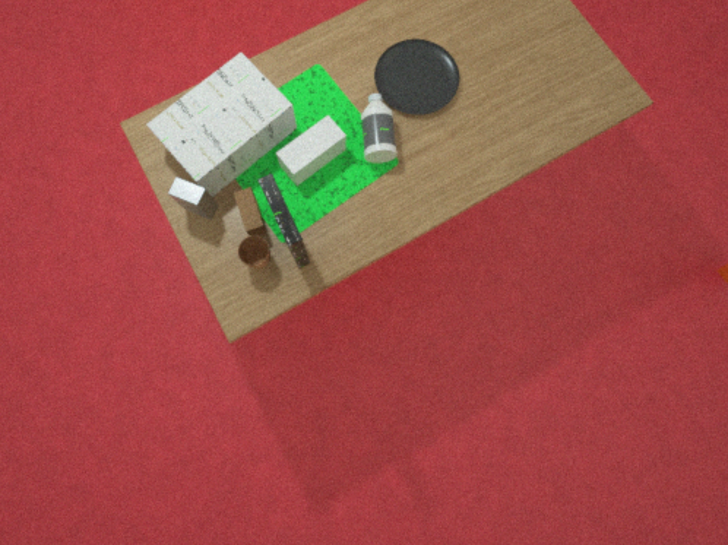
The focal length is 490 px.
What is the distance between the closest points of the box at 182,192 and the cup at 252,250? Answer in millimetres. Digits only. 103
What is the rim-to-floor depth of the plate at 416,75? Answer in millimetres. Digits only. 13
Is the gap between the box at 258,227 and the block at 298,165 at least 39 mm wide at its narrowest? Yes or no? Yes
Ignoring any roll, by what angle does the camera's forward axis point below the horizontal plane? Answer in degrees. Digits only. 80
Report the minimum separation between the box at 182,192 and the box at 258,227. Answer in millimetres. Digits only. 44
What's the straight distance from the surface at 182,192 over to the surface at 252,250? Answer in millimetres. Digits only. 186
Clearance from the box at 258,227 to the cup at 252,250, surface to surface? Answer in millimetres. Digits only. 16
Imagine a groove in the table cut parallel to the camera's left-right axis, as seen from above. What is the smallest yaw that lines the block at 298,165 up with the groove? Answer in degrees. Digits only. 39
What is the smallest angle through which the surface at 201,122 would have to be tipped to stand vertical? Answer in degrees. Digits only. 90
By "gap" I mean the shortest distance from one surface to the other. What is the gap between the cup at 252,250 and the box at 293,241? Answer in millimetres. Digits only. 36
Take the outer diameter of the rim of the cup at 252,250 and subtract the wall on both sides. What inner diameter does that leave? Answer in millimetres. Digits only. 60
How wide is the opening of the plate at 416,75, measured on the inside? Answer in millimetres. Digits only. 192
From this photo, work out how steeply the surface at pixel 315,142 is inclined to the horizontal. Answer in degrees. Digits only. 0
